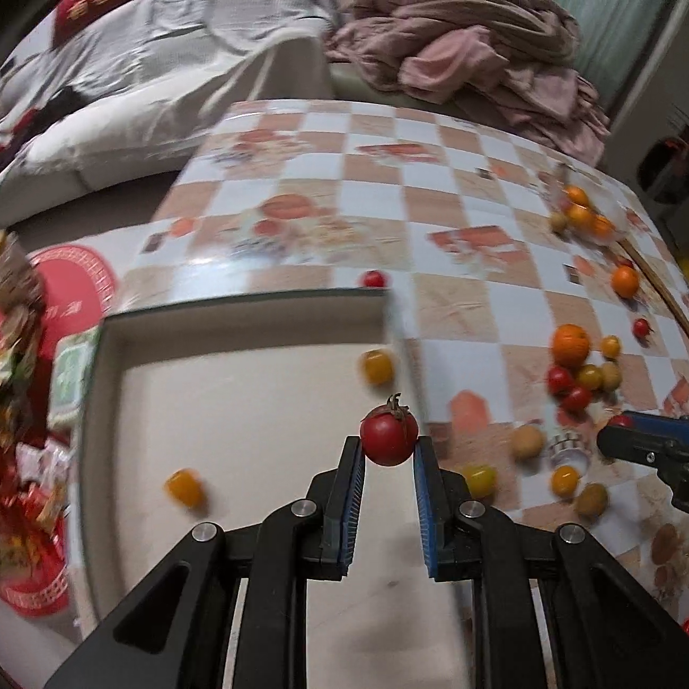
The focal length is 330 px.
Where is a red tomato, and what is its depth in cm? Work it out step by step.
Position in the image: (387, 429)
Edges: (373, 410), (404, 460)
Size in the image = sqrt((404 - 373)^2 + (460 - 410)^2) = 59 px
True size: about 2.1 cm
Depth = focal length * true size / size in the image = 330 * 2.1 / 59 = 11.7 cm
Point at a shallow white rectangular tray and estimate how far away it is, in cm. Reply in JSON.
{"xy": [249, 391], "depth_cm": 19.4}
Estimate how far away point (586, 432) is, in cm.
22.9
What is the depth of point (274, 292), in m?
0.193
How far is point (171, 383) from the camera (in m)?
0.184
